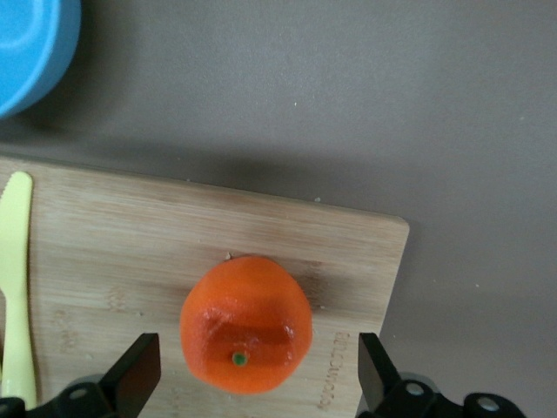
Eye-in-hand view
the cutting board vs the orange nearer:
The orange.
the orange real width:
7 centimeters.
